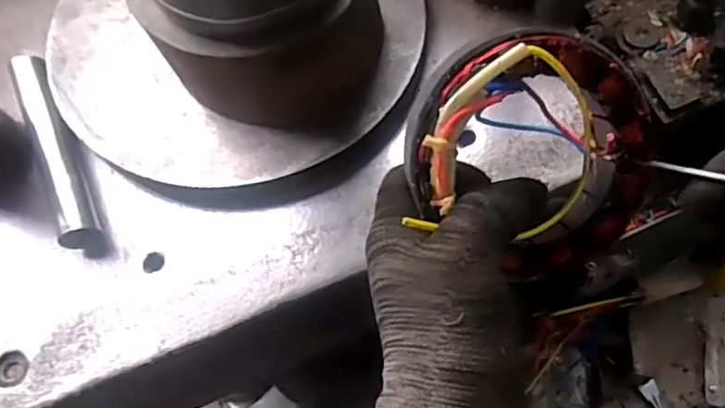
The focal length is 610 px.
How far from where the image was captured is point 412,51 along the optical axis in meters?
0.452

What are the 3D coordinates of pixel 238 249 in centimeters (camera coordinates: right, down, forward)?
(-7.7, 3.2, 43.0)

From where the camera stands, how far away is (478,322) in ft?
0.768

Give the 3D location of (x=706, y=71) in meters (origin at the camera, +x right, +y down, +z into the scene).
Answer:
(0.317, -0.124, 0.521)

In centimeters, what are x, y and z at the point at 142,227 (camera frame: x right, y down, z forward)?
(-14.0, 1.8, 44.8)

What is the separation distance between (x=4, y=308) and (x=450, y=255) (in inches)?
12.74

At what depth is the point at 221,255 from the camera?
1.409 ft

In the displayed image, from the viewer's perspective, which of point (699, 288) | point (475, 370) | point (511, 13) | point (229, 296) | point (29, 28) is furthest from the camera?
point (699, 288)

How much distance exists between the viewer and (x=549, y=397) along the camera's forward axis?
69.7cm

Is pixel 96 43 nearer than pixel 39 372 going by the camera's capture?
No

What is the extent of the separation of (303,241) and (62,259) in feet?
0.522

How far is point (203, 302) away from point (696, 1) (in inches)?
18.95

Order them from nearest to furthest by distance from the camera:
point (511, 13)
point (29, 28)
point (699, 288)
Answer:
point (511, 13), point (29, 28), point (699, 288)

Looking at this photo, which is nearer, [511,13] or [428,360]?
[428,360]

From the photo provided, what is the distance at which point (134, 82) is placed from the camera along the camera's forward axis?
1.558 ft

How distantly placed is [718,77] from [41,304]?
0.557 meters

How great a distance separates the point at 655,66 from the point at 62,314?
509mm

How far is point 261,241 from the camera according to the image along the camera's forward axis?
430 mm

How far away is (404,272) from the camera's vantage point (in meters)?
0.256

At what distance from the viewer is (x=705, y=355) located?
727 millimetres

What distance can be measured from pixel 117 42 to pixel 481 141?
0.882ft

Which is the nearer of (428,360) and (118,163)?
(428,360)

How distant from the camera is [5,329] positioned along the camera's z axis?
0.430 meters
